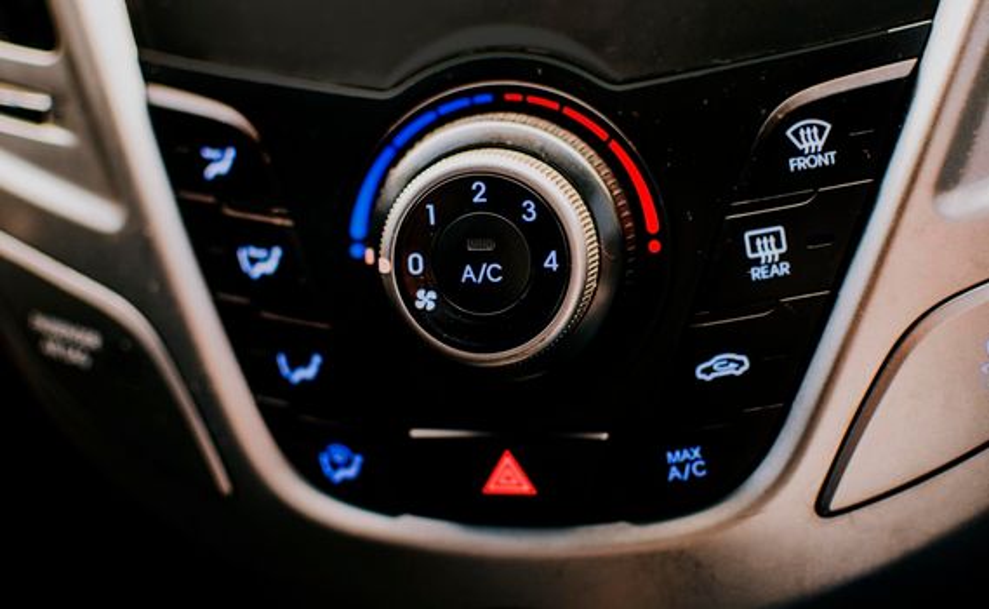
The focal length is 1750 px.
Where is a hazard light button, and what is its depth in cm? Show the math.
Pixel: (511, 481)
Edge pixels: (400, 477), (617, 482)
Span in the image = sqrt((617 - 400)^2 + (482 - 477)^2) = 217 px
Real span ≈ 4.9 cm
Depth = focal length * real span / span in the image = 1750 * 4.9 / 217 = 39.5 cm
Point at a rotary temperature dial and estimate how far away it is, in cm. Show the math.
Pixel: (501, 239)
Edge pixels: (484, 364), (517, 115)
Span in the image = sqrt((517 - 484)^2 + (364 - 115)^2) = 251 px
Real span ≈ 5.3 cm
Depth = focal length * real span / span in the image = 1750 * 5.3 / 251 = 37.0 cm
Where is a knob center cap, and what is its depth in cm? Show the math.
Pixel: (482, 263)
Edge pixels: (471, 214), (492, 312)
Span in the image = sqrt((492 - 471)^2 + (312 - 214)^2) = 100 px
Real span ≈ 2.1 cm
Depth = focal length * real span / span in the image = 1750 * 2.1 / 100 = 36.8 cm
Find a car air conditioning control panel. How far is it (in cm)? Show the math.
Pixel: (534, 270)
Edge pixels: (214, 291), (854, 242)
Span in the image = sqrt((854 - 214)^2 + (291 - 242)^2) = 642 px
Real span ≈ 13.9 cm
Depth = focal length * real span / span in the image = 1750 * 13.9 / 642 = 37.9 cm
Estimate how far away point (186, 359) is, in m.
0.404
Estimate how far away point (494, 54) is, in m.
0.368
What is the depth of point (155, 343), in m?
0.404
